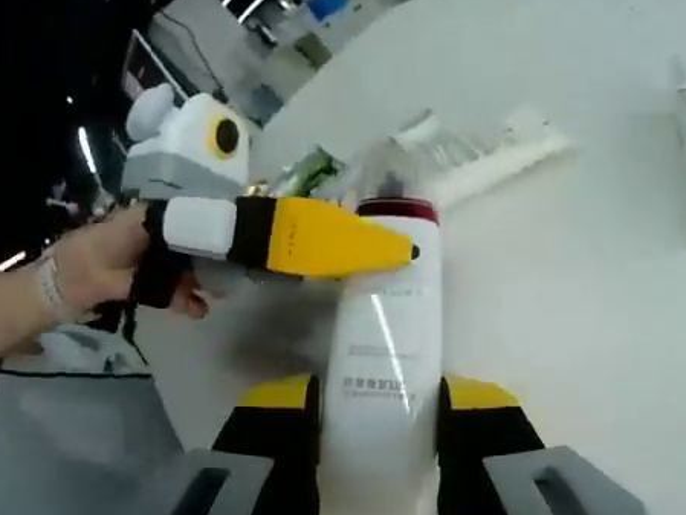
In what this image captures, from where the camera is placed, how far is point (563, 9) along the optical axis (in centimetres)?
25.1

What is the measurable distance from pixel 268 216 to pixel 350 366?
0.194ft

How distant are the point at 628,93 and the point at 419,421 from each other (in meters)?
0.249

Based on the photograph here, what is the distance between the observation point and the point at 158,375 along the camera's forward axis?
32.6 cm

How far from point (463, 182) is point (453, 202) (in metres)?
0.017

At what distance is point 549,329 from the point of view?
119 mm

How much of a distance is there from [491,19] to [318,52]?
3204 mm

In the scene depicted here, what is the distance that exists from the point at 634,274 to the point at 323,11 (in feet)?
10.660

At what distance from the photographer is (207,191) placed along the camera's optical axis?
0.178 metres

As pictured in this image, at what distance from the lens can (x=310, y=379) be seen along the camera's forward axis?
106 millimetres

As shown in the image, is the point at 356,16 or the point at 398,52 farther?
the point at 356,16

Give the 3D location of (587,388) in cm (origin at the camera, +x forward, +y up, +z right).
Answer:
(9.4, -5.5, 9.4)

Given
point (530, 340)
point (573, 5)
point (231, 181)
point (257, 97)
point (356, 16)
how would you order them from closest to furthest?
point (530, 340) → point (231, 181) → point (573, 5) → point (356, 16) → point (257, 97)

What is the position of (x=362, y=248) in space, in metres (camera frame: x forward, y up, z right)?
(0.110, 0.003, 0.007)

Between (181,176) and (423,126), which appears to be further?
(423,126)

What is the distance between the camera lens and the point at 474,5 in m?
0.431

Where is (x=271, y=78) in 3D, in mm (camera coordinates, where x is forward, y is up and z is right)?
(3319, 2056, -888)

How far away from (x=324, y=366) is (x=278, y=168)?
1.063 feet

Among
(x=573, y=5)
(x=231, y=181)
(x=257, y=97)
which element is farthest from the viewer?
(x=257, y=97)

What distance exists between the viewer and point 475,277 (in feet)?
0.518

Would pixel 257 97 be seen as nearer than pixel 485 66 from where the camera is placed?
No

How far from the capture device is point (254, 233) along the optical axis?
116 millimetres

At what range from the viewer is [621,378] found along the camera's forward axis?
3.37 inches
